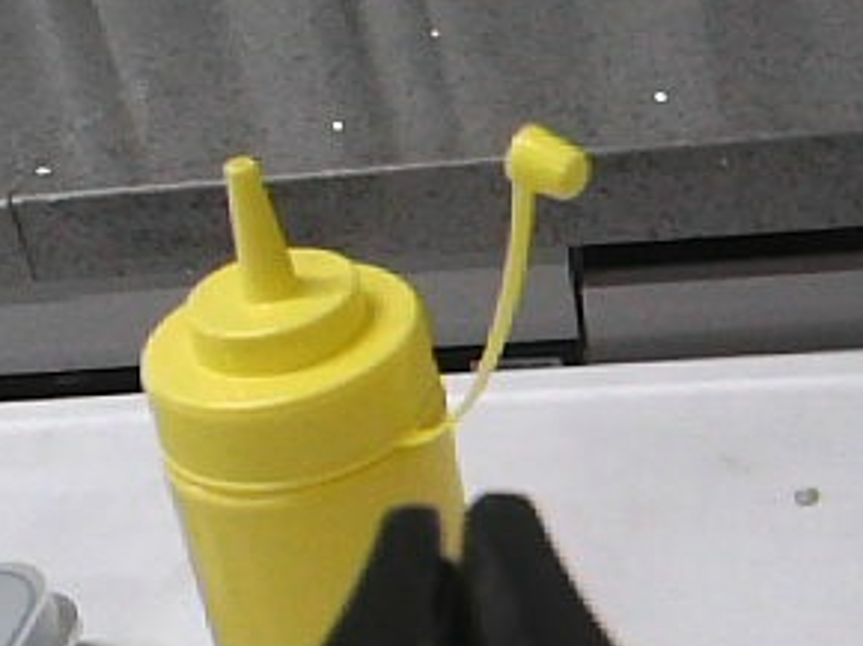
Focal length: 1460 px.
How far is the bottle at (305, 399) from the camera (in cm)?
31.1
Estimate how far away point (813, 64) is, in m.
0.598
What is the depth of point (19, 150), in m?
0.657
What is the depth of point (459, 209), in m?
0.573
